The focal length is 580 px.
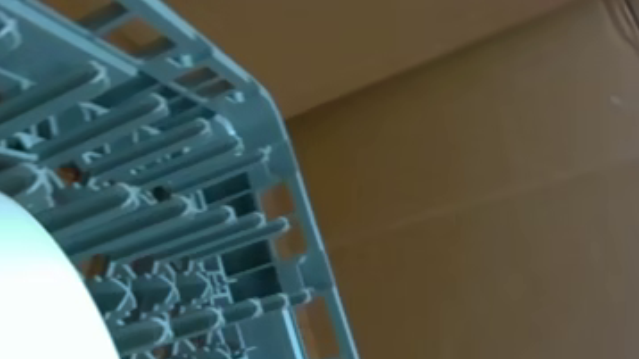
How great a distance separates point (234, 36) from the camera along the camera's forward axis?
53.1 cm

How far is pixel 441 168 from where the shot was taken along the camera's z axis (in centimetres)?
68.2

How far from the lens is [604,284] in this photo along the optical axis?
2.067 feet

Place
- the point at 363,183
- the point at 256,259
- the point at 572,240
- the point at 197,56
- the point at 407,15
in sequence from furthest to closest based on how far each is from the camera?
the point at 363,183 > the point at 572,240 > the point at 407,15 > the point at 256,259 > the point at 197,56

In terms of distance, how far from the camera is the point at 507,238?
2.155 ft

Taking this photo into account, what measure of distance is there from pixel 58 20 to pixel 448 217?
502 mm

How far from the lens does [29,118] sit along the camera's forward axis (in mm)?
231

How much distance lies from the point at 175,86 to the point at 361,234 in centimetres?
37.1

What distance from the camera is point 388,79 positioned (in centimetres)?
70.8

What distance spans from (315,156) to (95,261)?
43.9cm

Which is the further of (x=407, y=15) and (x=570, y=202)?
(x=570, y=202)

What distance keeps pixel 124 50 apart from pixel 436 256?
0.447 meters

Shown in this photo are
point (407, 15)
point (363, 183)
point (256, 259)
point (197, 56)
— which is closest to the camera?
point (197, 56)

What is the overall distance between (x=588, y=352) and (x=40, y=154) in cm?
56.6

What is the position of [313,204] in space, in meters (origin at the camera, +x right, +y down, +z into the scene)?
(-0.010, 0.031, 0.713)

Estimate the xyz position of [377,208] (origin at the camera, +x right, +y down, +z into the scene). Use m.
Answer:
(0.064, 0.034, 0.694)

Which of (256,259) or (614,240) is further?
(614,240)

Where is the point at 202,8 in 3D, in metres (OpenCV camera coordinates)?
(-0.099, -0.144, 0.483)

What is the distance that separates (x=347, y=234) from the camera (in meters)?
0.698

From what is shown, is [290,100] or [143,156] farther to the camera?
[290,100]

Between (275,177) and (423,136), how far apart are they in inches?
10.70

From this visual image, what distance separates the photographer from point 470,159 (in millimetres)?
676

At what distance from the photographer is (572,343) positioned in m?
0.629
